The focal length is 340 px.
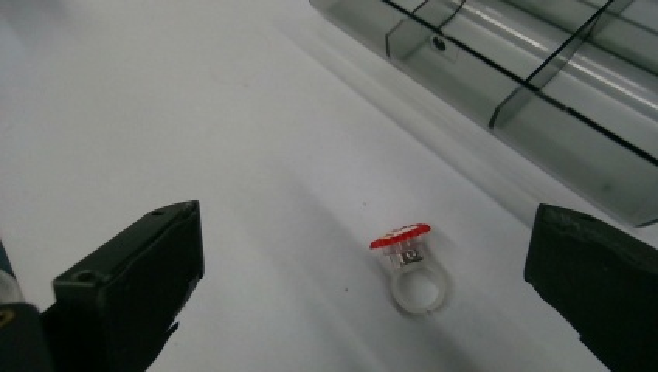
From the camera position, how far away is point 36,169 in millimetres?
204

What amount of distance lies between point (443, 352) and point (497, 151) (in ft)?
0.278

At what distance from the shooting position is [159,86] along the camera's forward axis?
0.675ft

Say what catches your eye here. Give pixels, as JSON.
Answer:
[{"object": "small red-topped ring", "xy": [407, 262]}]

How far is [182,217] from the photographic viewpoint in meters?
0.076

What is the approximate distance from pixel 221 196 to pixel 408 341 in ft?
0.354

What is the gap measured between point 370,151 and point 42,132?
0.693 ft

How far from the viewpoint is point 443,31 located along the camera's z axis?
6.74 inches

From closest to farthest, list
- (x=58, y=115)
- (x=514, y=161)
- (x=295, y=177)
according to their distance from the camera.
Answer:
1. (x=514, y=161)
2. (x=295, y=177)
3. (x=58, y=115)

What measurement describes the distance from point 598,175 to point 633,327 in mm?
91

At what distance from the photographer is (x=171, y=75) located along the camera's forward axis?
0.207 m

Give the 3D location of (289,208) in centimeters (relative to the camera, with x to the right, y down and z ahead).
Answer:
(-1.8, 1.1, 15.7)

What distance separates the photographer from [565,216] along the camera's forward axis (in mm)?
73

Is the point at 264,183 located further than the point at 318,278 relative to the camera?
Yes

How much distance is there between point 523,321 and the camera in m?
0.121

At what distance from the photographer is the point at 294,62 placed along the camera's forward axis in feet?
0.617

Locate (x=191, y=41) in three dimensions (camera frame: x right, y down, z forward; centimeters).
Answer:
(-8.7, -9.2, 21.4)
